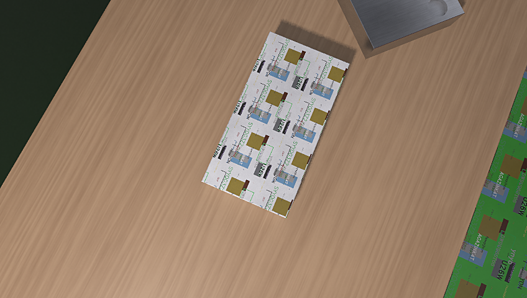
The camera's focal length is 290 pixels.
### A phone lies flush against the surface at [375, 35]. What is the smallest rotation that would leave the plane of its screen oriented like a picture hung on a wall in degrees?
approx. 90°

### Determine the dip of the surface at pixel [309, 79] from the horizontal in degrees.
approx. 0°

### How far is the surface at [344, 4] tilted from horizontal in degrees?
approx. 90°

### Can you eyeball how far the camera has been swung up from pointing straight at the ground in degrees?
approx. 8°

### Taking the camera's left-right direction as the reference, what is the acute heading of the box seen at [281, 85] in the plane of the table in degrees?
approx. 67°

